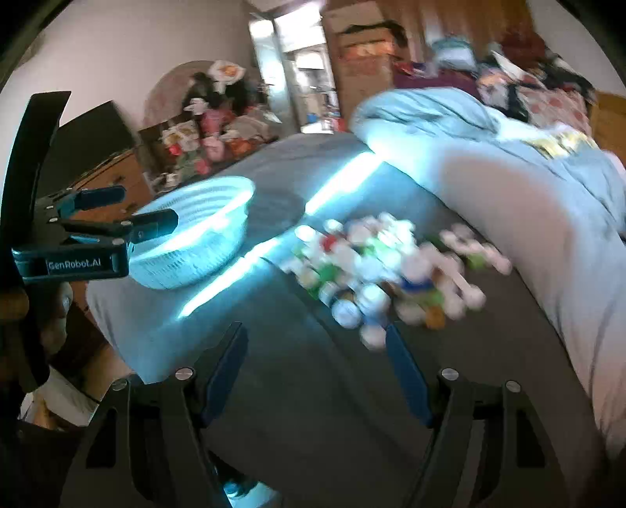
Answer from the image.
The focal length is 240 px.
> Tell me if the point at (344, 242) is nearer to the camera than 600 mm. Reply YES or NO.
YES
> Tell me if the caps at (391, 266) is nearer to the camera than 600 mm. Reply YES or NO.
YES
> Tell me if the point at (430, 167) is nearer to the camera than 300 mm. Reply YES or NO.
NO
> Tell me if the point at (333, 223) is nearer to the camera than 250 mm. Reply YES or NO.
NO
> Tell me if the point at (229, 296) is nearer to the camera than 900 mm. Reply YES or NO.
YES
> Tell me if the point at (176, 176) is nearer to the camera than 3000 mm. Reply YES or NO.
YES
